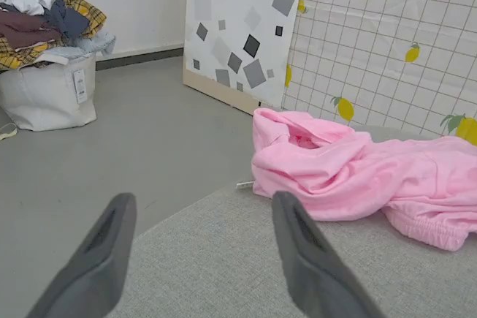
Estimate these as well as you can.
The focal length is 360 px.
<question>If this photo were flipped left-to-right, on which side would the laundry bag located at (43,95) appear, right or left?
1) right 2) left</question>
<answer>1) right</answer>
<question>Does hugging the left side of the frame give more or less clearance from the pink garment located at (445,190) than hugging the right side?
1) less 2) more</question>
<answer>2) more</answer>
